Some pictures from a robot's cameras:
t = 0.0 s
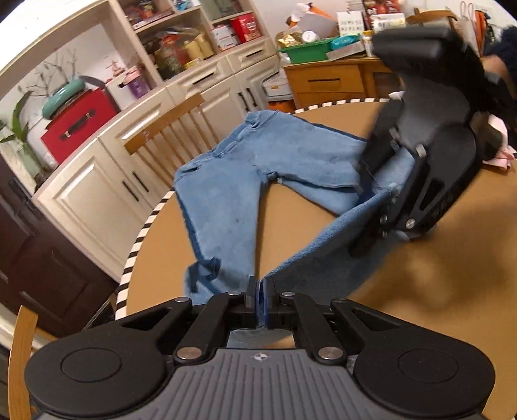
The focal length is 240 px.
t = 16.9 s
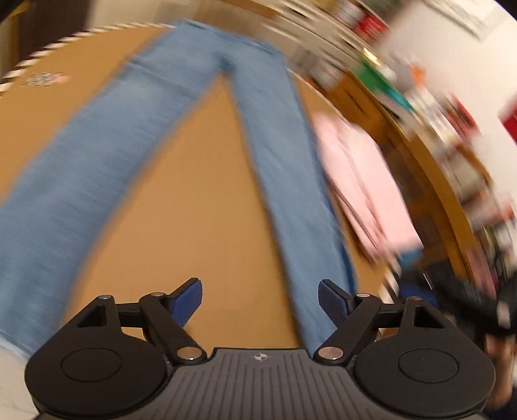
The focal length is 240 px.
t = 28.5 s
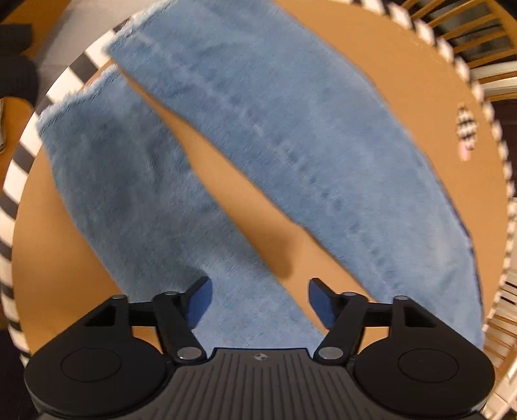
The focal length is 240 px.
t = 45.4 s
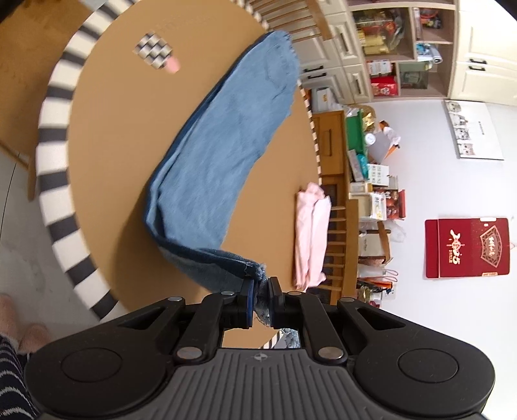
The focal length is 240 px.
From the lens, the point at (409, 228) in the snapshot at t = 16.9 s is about 47 cm away.
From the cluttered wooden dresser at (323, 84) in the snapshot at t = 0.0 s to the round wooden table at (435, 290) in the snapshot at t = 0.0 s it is 104 cm.
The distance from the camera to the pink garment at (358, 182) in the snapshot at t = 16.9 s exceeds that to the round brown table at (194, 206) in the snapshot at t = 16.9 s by 18 cm.
